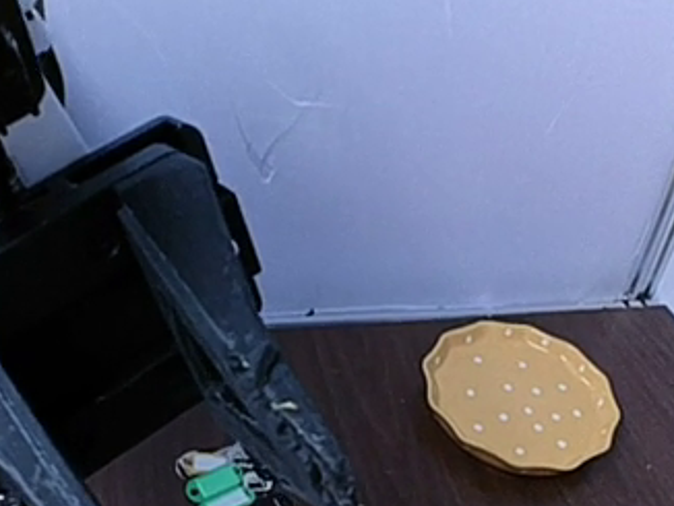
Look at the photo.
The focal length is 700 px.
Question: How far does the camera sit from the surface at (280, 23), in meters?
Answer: Approximately 0.612 meters.

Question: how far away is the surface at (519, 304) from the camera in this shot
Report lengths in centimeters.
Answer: Approximately 85.6 centimeters.

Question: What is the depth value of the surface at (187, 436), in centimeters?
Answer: Approximately 56.6 centimeters.

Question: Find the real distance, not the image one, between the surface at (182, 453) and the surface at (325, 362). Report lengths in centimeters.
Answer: Approximately 17.4 centimeters.

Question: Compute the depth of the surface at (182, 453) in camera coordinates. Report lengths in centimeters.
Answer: Approximately 55.0 centimeters.

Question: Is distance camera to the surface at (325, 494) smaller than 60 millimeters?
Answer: No.

